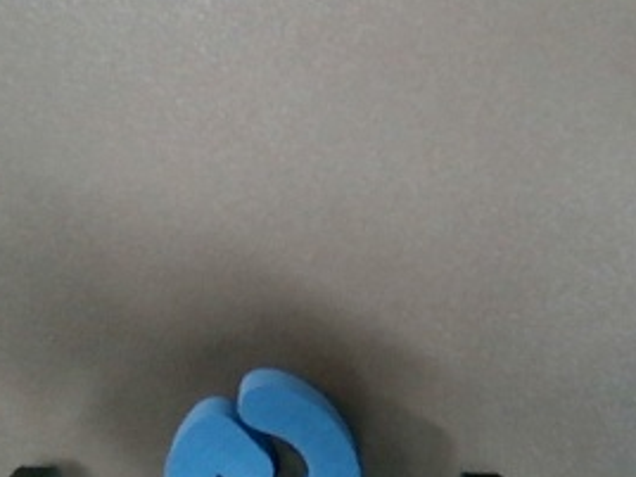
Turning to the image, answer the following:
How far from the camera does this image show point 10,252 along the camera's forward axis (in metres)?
0.154

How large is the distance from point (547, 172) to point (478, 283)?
22mm

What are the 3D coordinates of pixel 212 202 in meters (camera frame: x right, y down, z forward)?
(-0.018, -0.006, 0.154)

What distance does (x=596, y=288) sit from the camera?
157 mm

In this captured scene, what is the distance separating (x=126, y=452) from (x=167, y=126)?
0.056m

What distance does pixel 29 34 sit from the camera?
149mm

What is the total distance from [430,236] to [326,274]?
19mm

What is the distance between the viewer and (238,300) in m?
0.156

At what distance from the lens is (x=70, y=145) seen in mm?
152

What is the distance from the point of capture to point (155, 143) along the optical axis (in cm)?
15.2

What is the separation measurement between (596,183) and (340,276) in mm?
46

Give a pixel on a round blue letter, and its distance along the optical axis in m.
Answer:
(262, 475), 0.153 m

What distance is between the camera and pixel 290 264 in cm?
15.6

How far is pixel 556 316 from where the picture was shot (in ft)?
0.518

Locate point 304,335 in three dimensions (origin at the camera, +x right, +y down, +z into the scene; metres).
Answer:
(-0.002, 0.016, 0.158)
